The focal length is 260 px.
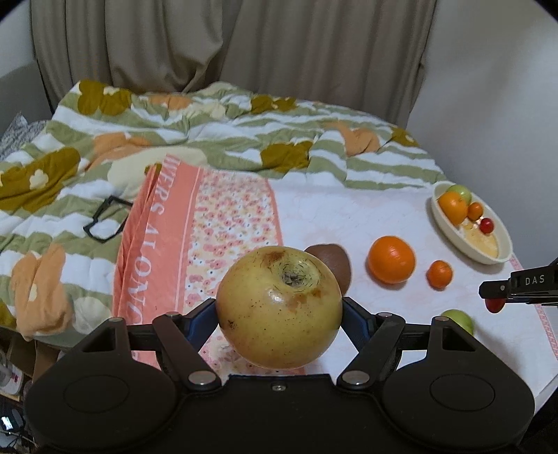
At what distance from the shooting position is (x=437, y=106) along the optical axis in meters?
1.03

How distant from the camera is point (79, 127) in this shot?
667 mm

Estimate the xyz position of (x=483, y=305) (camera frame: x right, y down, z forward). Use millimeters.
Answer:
(299, 91, 286)

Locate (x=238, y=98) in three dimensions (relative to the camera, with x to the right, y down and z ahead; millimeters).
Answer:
(-180, -636, 1013)

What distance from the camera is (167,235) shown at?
291mm

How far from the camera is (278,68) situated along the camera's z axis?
1164 millimetres

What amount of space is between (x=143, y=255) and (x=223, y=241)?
3.70 inches

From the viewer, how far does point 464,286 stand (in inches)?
12.05

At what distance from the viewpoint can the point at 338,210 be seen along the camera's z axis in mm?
367

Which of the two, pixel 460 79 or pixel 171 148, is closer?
pixel 171 148

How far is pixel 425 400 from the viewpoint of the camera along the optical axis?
47 millimetres

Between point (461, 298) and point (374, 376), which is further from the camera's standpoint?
point (461, 298)

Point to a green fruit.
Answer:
(459, 320)

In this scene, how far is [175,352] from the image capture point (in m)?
0.07

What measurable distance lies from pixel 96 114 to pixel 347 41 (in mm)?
1237

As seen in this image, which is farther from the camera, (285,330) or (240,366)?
(240,366)

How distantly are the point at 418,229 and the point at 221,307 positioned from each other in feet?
1.15

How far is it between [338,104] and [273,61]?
0.46 m
